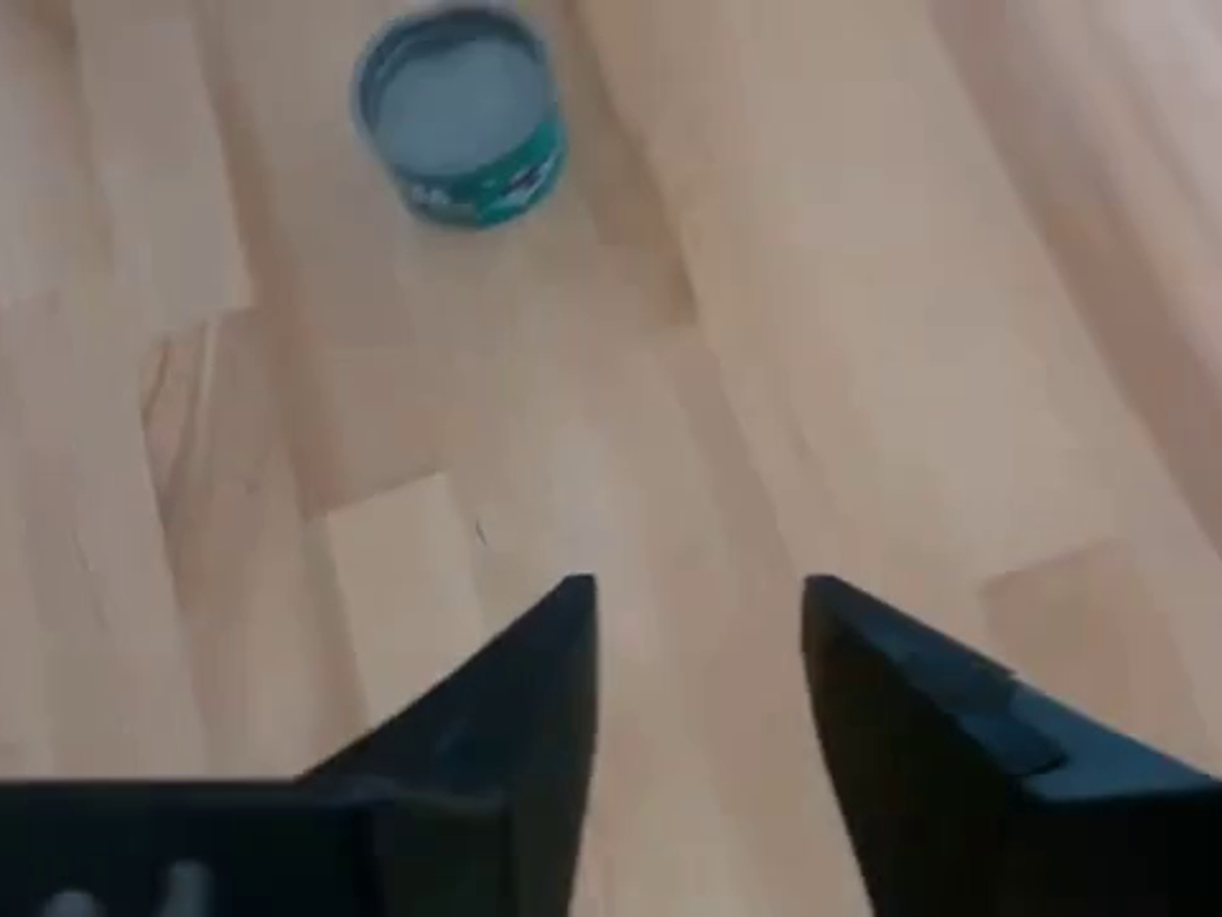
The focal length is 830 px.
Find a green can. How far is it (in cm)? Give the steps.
Location: (454, 100)
Edge pixels: (366, 141), (556, 94)
Size in the image = √((556 − 366)² + (141 − 94)²) = 196 px
Real size ≈ 6.1 cm
Depth = focal length × real size / size in the image = 830 × 6.1 / 196 = 25.8 cm
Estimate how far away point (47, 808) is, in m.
0.035
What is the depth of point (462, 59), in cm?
25.7
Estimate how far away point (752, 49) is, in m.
0.285
